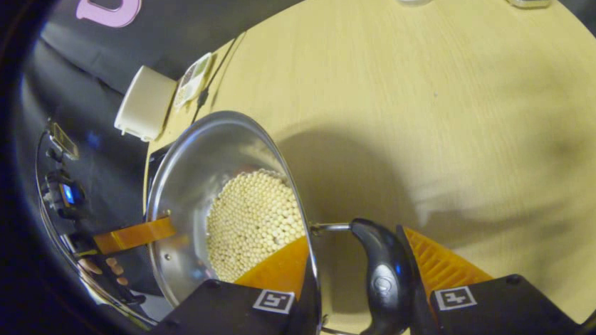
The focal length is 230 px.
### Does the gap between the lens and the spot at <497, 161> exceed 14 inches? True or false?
false

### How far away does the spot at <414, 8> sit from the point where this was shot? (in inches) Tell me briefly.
Depth: 8.8 inches.

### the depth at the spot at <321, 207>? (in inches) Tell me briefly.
Roughly 10.1 inches.

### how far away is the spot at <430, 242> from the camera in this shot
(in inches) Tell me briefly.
4.4 inches or so.

